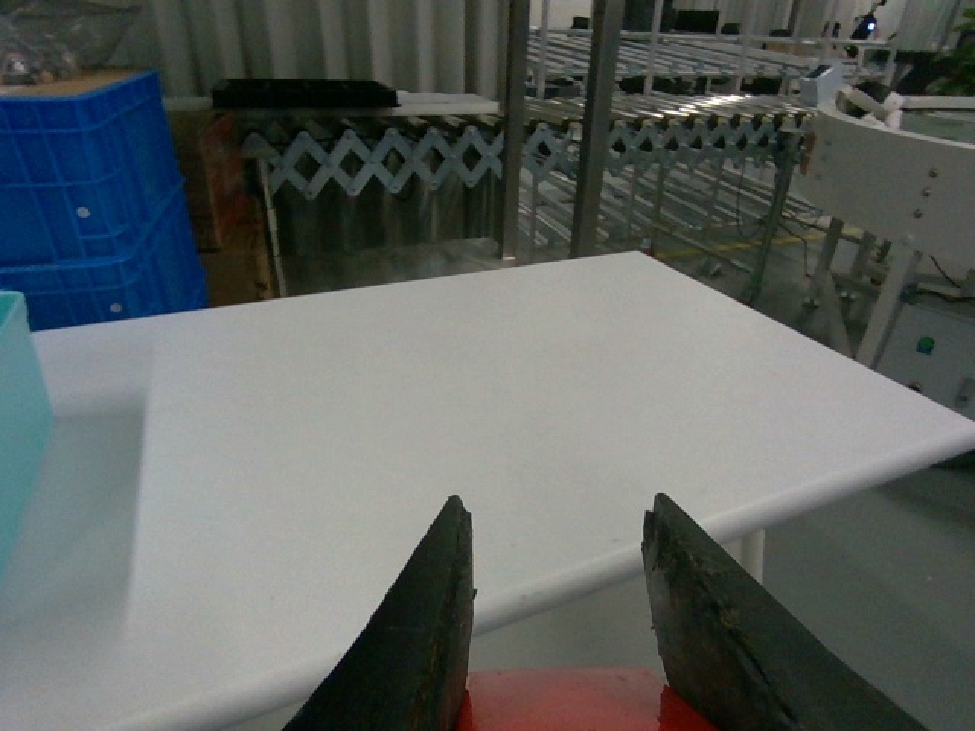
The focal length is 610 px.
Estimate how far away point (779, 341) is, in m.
0.662
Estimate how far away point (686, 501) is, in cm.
43.2
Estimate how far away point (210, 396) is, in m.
0.519
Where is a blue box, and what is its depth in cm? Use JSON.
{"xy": [89, 171], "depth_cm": 60.3}
